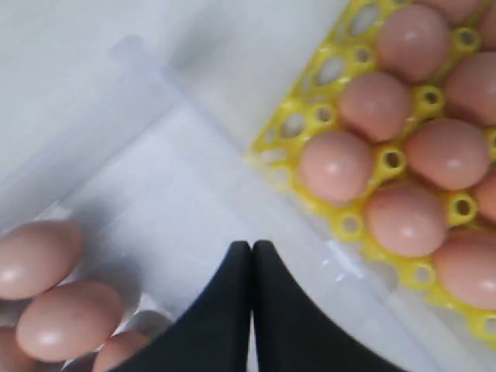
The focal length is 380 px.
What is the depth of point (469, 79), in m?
0.223
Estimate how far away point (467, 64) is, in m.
0.227
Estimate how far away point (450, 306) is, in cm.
23.2
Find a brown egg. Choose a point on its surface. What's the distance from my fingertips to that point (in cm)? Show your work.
Where the fingertips would meet: at (251, 270), depth ~ 12.0 cm
Brown egg: at (448, 150), depth ~ 21.4 cm
Forward = object depth - fingertip depth = 21.4 - 12.0 = 9.4 cm
Right of the fingertips ~ 11.1 cm
Down from the fingertips ~ -4.2 cm
Straight-line distance = sqrt(forward**2 + right**2 + down**2) = sqrt(9.4**2 + 11.1**2 + (-4.2)**2) = 15.1 cm
